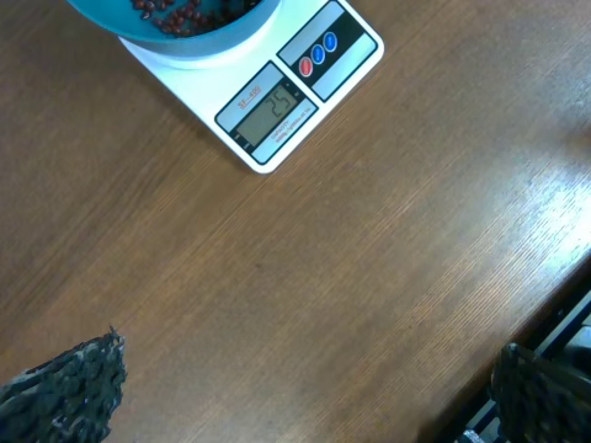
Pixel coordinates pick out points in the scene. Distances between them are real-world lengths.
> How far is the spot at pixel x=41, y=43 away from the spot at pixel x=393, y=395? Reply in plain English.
Approximately 431 mm.
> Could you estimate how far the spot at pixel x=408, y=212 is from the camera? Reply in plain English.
About 342 mm from the camera.
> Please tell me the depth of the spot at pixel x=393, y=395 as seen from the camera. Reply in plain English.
Maybe 339 mm.
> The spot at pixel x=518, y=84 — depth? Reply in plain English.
Maybe 342 mm.
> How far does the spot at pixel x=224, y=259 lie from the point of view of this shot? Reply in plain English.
The spot at pixel x=224, y=259 sits about 345 mm away.
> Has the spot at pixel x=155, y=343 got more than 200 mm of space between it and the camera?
Yes
